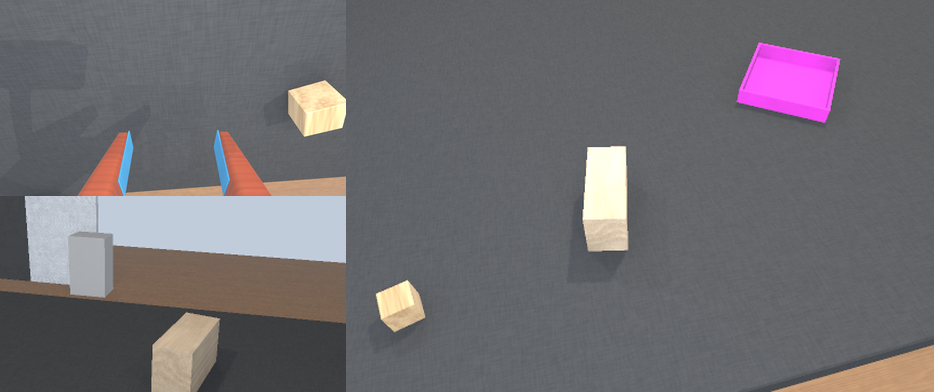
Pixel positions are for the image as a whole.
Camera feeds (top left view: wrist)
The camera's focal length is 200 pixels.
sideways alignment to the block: Right: 11.4 cm.
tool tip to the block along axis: 4.8 cm.
